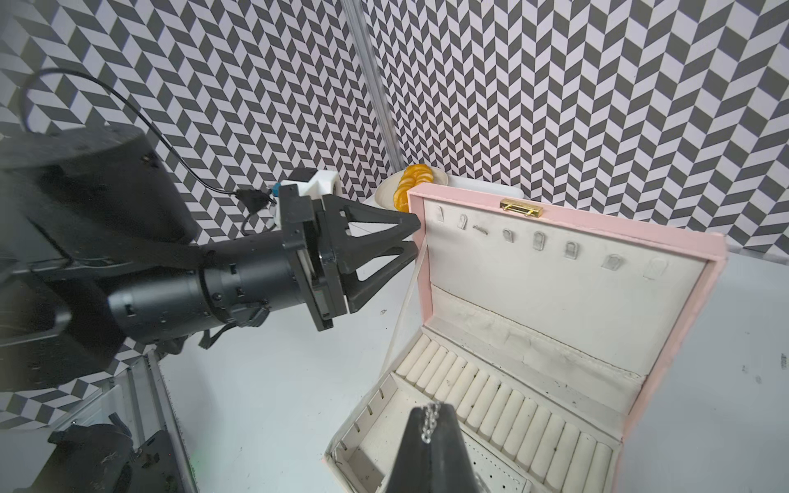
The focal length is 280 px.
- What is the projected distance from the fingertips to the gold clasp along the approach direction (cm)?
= 14.1
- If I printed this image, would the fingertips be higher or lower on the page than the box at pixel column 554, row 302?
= Lower
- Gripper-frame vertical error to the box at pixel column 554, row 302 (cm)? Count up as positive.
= -5.7
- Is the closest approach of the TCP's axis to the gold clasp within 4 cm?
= No
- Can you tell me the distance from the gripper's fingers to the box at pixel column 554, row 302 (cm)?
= 19.6
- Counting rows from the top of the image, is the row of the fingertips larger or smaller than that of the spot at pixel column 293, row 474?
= Smaller
